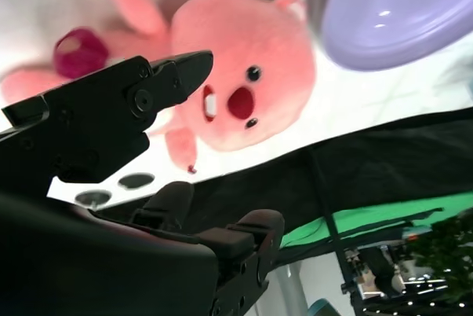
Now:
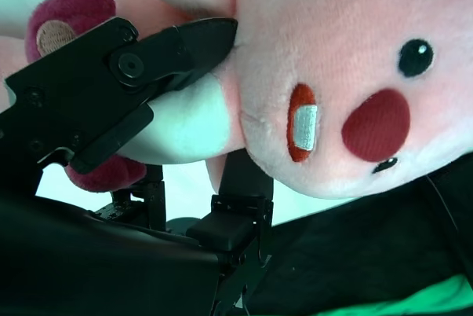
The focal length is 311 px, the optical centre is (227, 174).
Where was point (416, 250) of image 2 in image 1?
[297, 200]
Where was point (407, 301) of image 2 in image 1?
[287, 235]
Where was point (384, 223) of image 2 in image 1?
[278, 181]
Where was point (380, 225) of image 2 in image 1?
[275, 182]
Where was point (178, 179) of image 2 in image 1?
hidden
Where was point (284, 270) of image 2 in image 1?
[203, 215]
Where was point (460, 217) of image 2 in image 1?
[327, 178]
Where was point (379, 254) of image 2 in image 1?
[272, 203]
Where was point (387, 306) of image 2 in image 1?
hidden
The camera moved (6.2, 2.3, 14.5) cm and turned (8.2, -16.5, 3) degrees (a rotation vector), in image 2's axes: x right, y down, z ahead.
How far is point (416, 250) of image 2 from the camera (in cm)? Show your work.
Match in image 1: (297, 200)
Lens distortion: small
With the camera's turn undone = (297, 200) rotated by (-8.2, 16.5, -3) degrees = (407, 245)
Shift in x = 407 − 416 = -9 px, too small to triangulate
Depth by eye ≈ 60.8 cm
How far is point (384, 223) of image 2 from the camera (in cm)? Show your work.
Match in image 1: (278, 181)
Lens distortion: small
With the camera's turn undone = (278, 181) rotated by (-8.2, 16.5, -3) degrees = (381, 224)
Shift in x = 381 − 384 = -3 px, too small to triangulate
Depth by eye ≈ 64.5 cm
